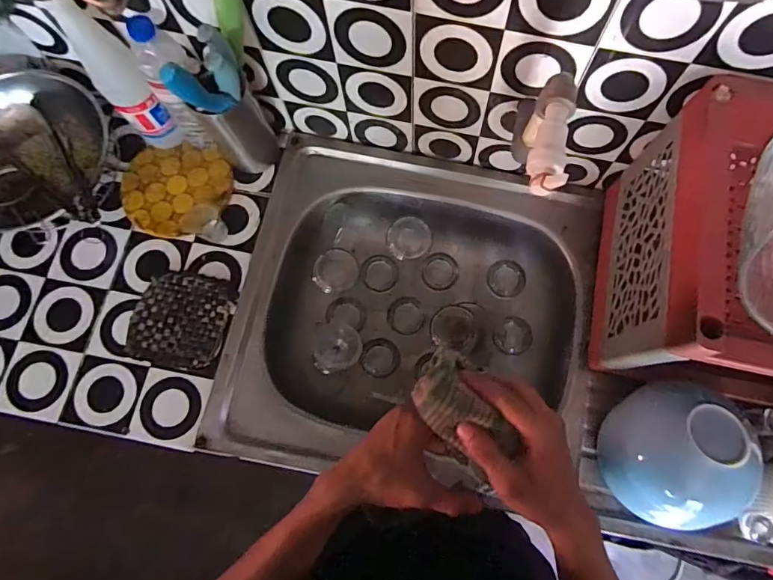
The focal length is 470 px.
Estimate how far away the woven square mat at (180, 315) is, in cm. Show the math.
Opposite edges: (196, 273), (165, 367)
Real size: about 14.8 cm
Apparent size = sqrt((196 - 165)^2 + (367 - 273)^2) = 99 px
Distance = focal length * real size / apparent size = 470 * 14.8 / 99 = 70.3 cm
